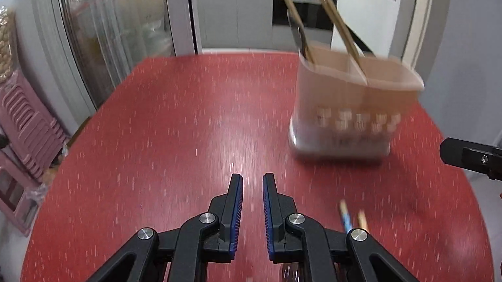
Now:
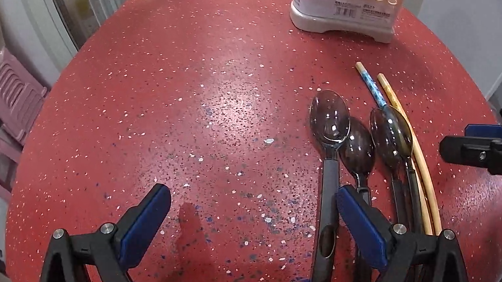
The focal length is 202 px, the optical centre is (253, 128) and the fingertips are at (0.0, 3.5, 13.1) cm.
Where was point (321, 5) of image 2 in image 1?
[317, 139]
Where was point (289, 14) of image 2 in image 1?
[288, 132]
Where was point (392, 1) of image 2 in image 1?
[391, 126]
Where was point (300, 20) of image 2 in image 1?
[295, 150]
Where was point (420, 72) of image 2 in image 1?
[406, 191]
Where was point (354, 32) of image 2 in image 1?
[348, 157]
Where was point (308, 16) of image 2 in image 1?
[303, 149]
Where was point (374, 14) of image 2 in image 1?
[370, 140]
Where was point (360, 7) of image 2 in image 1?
[357, 138]
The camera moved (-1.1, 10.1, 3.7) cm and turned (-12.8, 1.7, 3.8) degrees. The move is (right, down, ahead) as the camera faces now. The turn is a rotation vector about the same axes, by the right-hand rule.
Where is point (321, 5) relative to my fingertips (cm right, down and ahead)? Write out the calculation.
Match in image 1: (317, 139)
Lens distortion: too large to triangulate
Estimated depth ≈ 20.1 cm
Right of the camera ≈ 8.2 cm
Down from the camera ≈ -14.9 cm
From the fingertips = (right, down, depth) - fingertips = (8.2, -14.9, 20.1) - (0.0, 3.5, 13.1) = (8.2, -18.4, 7.0) cm
Is that point where the fingertips would close? no
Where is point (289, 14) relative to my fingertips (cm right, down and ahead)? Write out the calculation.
Match in image 1: (288, 132)
Lens distortion: too large to triangulate
Estimated depth ≈ 24.6 cm
Right of the camera ≈ 5.0 cm
Down from the camera ≈ -15.9 cm
From the fingertips = (right, down, depth) - fingertips = (5.0, -15.9, 24.6) - (0.0, 3.5, 13.1) = (5.0, -19.4, 11.5) cm
Is that point where the fingertips would close? no
